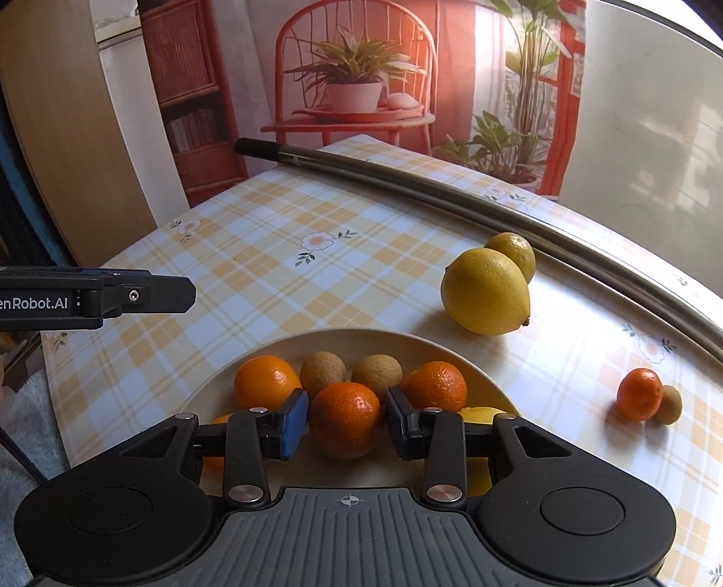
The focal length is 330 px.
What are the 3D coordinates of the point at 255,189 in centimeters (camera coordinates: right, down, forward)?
(-11.8, -16.5, 40.8)

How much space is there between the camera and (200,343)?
0.777ft

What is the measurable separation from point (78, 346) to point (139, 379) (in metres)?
0.100

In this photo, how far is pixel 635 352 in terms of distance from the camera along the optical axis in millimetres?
196

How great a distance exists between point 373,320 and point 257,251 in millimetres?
140

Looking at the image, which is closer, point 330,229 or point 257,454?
point 257,454

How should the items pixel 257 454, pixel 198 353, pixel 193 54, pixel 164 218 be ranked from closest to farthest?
pixel 257 454 < pixel 198 353 < pixel 193 54 < pixel 164 218

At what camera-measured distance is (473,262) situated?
0.200 m

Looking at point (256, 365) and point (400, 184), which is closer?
point (256, 365)

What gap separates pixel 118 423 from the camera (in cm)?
18.9

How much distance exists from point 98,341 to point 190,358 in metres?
0.109

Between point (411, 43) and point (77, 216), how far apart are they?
3.570 ft

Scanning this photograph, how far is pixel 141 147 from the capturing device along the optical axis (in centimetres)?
82.9

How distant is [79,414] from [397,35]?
3.071 feet

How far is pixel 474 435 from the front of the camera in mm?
86

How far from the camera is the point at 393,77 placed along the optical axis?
0.697 metres

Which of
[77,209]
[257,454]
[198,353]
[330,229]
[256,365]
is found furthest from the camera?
[77,209]

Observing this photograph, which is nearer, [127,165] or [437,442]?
[437,442]

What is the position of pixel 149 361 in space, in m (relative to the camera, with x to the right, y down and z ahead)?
(-0.151, 0.035, 0.226)

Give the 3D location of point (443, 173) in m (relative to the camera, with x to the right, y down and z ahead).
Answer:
(0.131, -0.193, 0.416)

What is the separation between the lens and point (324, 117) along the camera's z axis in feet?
2.547

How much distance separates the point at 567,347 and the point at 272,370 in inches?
8.05

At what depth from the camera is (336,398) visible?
128mm
